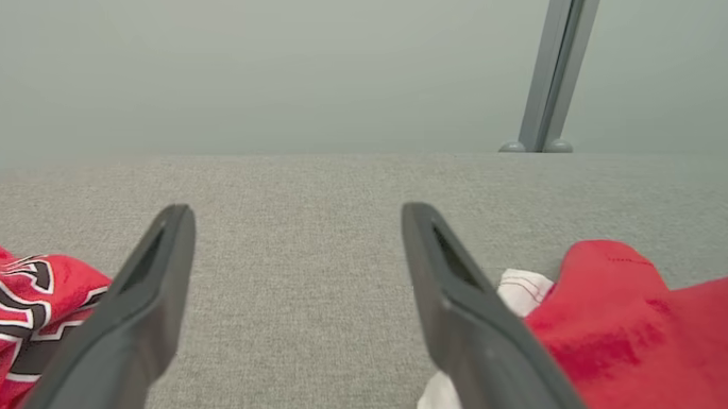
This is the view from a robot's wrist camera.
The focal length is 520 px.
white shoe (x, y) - not in this picture
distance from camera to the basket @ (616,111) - not in frame
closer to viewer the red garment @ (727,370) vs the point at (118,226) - the red garment @ (727,370)
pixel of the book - can't see any book
